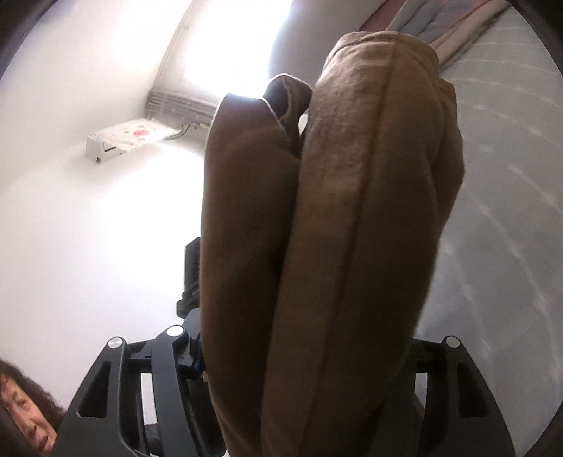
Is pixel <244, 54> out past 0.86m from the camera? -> Yep.
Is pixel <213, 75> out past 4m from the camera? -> Nope.
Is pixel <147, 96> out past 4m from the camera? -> Nope.
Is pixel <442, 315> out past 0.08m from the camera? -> Yep.
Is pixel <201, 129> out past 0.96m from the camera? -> Yep.
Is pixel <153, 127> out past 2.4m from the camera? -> Nope.
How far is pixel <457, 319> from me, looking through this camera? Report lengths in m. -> 0.15
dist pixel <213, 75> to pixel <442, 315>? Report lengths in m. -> 2.83
